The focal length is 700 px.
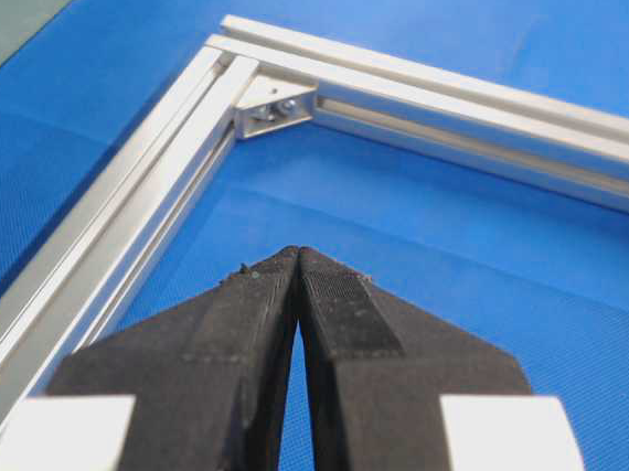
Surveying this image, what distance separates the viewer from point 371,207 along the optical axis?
0.299m

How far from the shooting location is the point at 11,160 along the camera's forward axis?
0.302m

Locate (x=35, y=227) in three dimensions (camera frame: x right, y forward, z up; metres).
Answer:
(-0.112, 0.279, 0.003)

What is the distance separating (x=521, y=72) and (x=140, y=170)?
0.208 meters

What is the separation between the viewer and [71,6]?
0.382 meters

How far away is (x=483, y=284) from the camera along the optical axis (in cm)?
27.7

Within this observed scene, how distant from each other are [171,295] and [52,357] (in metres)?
0.055

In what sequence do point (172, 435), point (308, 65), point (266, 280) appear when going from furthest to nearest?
point (308, 65) > point (266, 280) > point (172, 435)

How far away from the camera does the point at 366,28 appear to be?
0.386 meters

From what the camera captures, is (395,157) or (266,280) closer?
(266,280)

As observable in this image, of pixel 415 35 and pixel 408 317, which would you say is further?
pixel 415 35

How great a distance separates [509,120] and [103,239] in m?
0.171

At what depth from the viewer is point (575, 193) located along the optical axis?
1.012ft

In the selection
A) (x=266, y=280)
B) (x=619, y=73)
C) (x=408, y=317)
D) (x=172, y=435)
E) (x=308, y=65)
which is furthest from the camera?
(x=619, y=73)

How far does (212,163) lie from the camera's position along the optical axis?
0.981 feet

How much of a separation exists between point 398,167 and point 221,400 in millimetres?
259

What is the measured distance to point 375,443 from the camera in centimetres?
6.1

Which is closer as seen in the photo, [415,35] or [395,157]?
[395,157]

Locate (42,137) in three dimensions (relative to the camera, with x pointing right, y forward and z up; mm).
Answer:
(-123, 313, 44)

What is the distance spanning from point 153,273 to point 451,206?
128 millimetres

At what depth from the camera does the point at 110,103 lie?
1.086 ft

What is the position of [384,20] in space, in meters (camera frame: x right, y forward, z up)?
(0.039, 0.393, 0.120)

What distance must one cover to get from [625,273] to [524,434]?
24.8 centimetres
